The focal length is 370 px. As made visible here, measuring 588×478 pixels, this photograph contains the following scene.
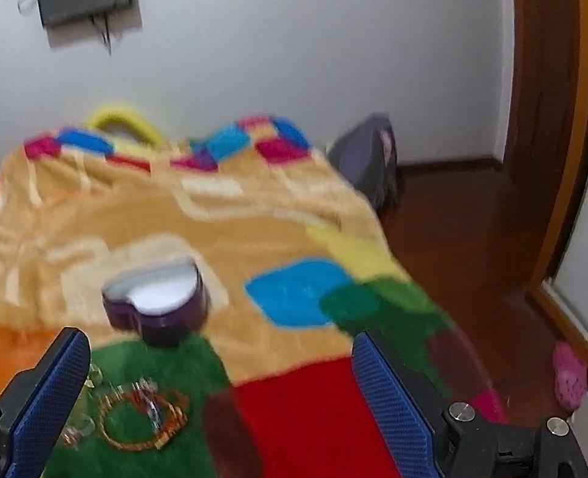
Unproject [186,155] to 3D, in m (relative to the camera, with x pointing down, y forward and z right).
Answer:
(-0.218, 0.924, -0.272)

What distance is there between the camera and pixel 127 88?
1409mm

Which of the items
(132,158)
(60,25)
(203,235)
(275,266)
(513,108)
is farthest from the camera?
(513,108)

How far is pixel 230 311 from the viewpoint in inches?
13.55

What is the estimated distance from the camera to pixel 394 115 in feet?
5.891

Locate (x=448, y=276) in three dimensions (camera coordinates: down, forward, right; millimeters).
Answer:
(138, 1328, 588)

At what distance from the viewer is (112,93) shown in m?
1.401

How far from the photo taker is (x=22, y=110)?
4.269 feet

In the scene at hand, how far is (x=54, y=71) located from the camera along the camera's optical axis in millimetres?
1265

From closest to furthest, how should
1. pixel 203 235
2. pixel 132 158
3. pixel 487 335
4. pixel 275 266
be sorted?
1. pixel 275 266
2. pixel 203 235
3. pixel 132 158
4. pixel 487 335

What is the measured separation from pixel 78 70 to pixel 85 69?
0.121 ft

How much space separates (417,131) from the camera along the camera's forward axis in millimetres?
1877

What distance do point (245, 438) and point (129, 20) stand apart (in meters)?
1.592

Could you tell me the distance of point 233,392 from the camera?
0.854ft

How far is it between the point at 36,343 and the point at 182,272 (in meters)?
0.167

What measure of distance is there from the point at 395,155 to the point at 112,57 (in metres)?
1.282

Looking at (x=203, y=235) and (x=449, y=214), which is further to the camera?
(x=449, y=214)

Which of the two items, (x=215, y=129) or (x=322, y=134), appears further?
(x=322, y=134)

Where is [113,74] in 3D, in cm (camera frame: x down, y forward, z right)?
(-71.4, 135.7, -74.2)

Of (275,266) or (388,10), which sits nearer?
(275,266)

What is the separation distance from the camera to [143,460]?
8.03 inches

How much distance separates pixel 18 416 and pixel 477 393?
321mm

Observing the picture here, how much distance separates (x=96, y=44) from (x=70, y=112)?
13.14 inches
